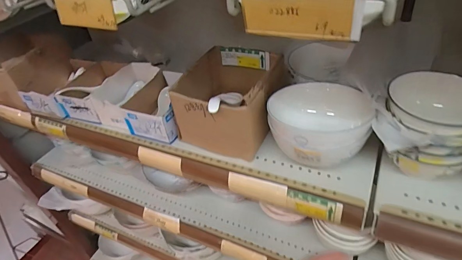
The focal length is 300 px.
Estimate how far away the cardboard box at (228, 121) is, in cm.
56.5
